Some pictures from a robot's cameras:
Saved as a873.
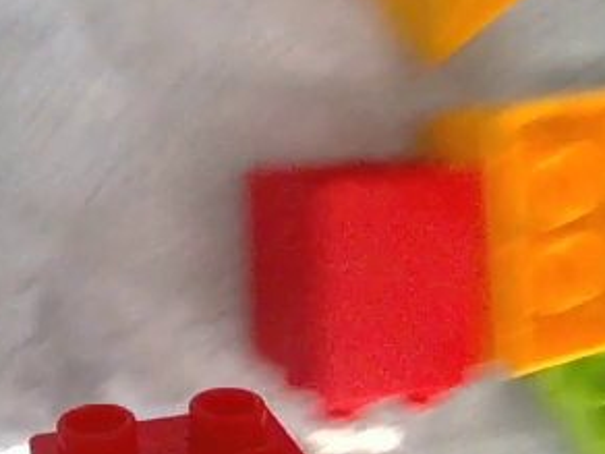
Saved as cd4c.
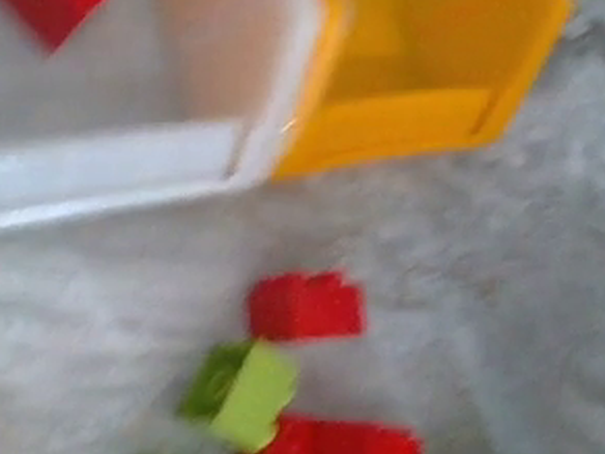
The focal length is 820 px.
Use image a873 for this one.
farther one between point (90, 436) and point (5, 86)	point (5, 86)
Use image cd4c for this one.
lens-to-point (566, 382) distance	40.3 cm
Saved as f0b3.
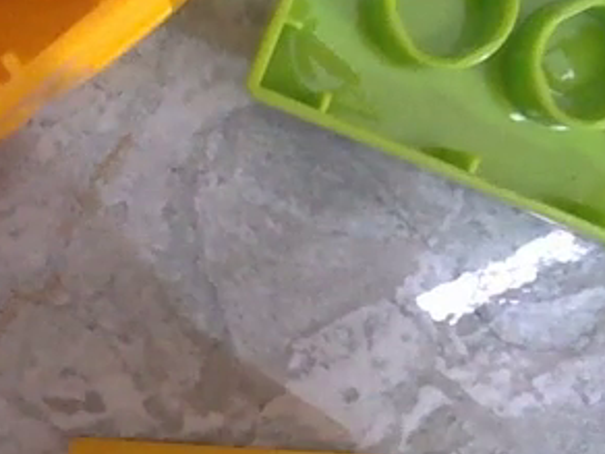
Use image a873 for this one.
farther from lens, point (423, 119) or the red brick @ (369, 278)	point (423, 119)
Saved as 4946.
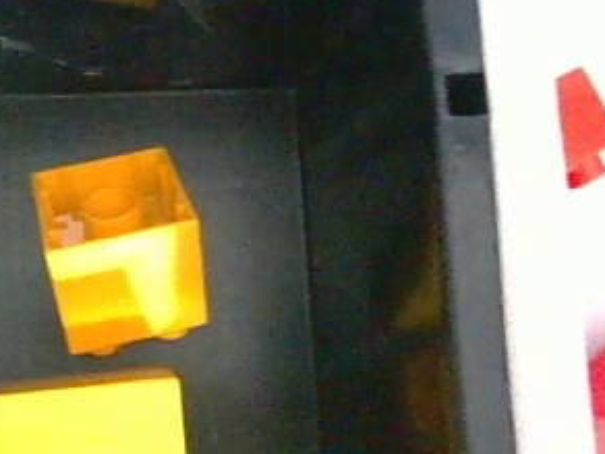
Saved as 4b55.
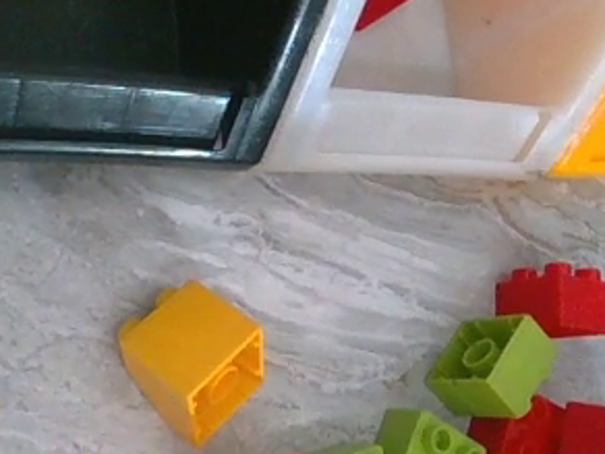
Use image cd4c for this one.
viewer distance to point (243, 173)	27.4 cm
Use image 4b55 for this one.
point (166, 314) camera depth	23.9 cm
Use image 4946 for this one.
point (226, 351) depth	19.4 cm
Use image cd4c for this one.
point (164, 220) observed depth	29.4 cm
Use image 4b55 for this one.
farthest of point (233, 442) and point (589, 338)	point (589, 338)
